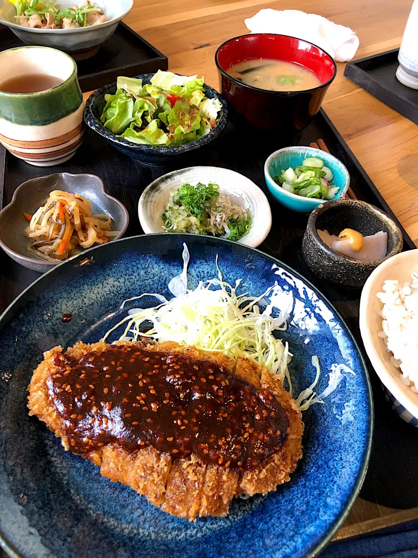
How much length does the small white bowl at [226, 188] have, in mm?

About 110 millimeters.

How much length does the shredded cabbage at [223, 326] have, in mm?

About 173 millimeters.

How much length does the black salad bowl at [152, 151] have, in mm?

About 118 millimeters.

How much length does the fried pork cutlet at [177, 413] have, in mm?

About 163 millimeters.

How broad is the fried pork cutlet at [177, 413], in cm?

About 9.2 centimeters.

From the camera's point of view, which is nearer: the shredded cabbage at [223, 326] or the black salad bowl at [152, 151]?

The shredded cabbage.

